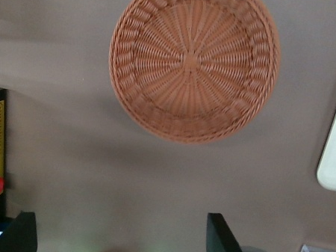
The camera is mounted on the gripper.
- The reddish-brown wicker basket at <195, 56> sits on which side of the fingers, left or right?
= right
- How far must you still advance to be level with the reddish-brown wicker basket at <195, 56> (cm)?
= 39.6
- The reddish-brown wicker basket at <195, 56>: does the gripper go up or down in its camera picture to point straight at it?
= up
